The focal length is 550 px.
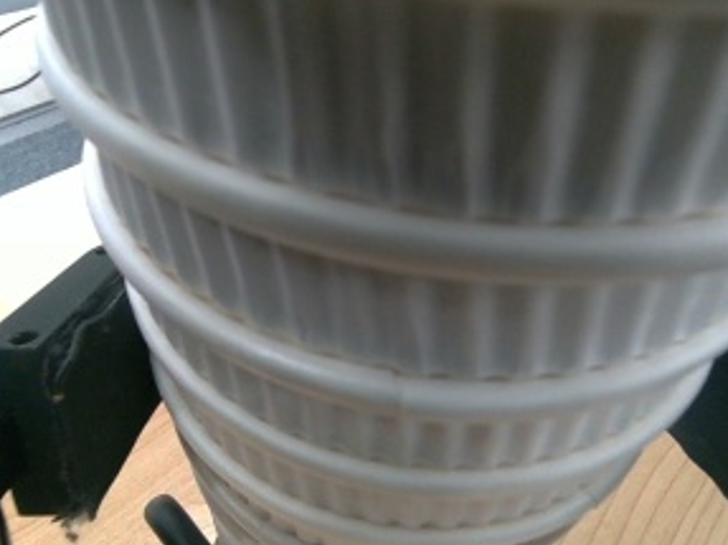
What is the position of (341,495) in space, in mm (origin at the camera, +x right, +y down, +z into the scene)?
(-3, 25, 60)

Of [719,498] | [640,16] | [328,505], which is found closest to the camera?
[640,16]

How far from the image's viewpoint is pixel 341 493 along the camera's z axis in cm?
6.0

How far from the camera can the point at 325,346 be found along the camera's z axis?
48 mm

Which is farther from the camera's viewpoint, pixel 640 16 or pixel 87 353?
pixel 87 353

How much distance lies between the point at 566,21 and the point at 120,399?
0.076m

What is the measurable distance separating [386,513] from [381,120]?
0.044 m

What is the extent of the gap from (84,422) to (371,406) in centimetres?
4.5

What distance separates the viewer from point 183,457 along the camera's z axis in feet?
0.809

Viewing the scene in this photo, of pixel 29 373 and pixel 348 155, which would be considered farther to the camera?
pixel 29 373

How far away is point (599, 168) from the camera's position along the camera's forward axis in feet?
0.119

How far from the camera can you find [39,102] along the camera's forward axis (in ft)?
5.367

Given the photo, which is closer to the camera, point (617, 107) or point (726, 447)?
point (617, 107)

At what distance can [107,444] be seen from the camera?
7.8 cm

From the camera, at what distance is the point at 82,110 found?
44 mm

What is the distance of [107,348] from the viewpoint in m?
0.076

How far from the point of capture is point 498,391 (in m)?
0.047

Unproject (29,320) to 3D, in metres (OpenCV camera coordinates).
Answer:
(-0.043, 0.006, 0.070)

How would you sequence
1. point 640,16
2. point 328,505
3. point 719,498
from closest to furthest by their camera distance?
point 640,16, point 328,505, point 719,498

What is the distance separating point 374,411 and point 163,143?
0.094 ft

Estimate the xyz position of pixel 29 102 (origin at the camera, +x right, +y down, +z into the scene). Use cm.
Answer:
(-100.9, -51.2, 162.8)

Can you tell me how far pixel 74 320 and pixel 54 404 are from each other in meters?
0.011
